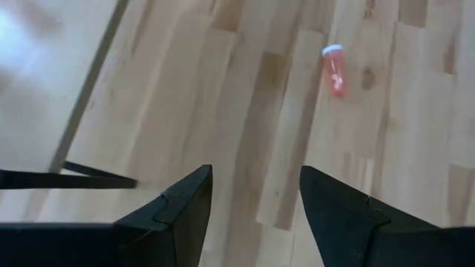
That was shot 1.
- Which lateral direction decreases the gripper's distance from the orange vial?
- Right
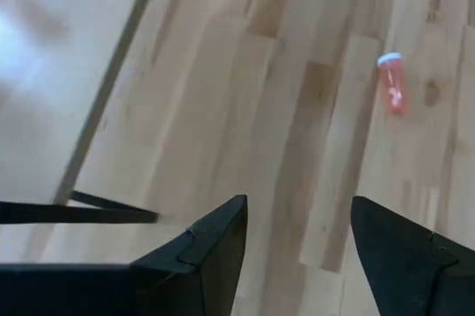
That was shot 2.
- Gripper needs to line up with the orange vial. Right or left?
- Right
